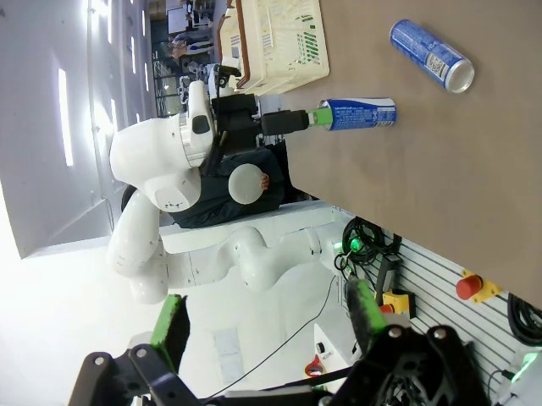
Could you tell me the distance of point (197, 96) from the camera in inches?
15.30

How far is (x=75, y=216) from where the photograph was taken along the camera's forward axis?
9.203 ft

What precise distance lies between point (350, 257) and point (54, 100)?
10.536 ft

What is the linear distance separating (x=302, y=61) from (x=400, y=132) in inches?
11.97

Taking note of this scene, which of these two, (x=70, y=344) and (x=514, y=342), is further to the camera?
(x=70, y=344)

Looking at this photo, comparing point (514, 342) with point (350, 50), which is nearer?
point (514, 342)

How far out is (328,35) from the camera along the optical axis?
63.5 cm

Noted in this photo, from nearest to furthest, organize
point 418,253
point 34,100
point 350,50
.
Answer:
point 350,50 → point 418,253 → point 34,100

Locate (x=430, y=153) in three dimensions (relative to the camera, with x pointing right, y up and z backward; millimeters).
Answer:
(248, 87, -428)

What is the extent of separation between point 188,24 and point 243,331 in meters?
6.159

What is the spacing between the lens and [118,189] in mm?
4197

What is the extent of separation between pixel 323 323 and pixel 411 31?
1.112 meters

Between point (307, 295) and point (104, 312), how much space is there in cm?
137.2

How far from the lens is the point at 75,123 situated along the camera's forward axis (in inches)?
117.57

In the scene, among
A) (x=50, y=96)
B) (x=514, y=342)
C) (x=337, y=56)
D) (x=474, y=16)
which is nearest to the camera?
(x=474, y=16)

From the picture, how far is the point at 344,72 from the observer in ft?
2.023

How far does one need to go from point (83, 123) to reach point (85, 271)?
7.709 feet

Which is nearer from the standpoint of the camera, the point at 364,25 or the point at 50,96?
the point at 364,25

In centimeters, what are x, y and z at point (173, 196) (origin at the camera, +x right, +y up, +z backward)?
(-15.3, 2.0, -46.6)

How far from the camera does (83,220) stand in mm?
2972

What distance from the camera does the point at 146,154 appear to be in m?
0.414

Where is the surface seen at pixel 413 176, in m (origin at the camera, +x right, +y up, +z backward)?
(0.242, 0.056, -0.479)

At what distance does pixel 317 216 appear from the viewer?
1.936 meters
